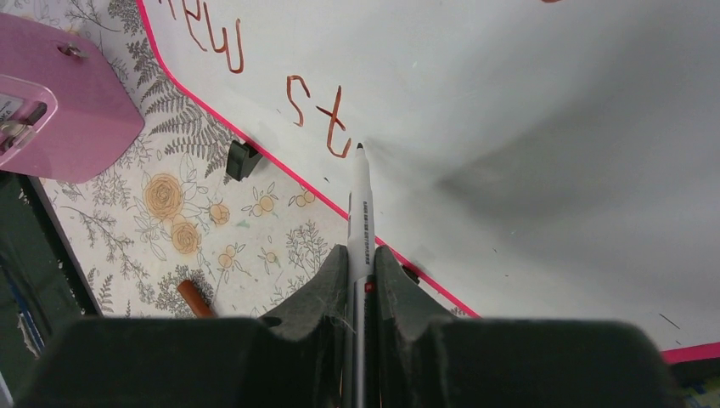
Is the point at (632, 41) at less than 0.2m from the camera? yes
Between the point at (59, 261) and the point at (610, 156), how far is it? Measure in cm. 43.6cm
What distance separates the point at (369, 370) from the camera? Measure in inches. 3.7in
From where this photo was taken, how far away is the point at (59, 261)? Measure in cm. 34.4cm
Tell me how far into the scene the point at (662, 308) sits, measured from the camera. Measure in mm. 146mm
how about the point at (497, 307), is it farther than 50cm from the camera no
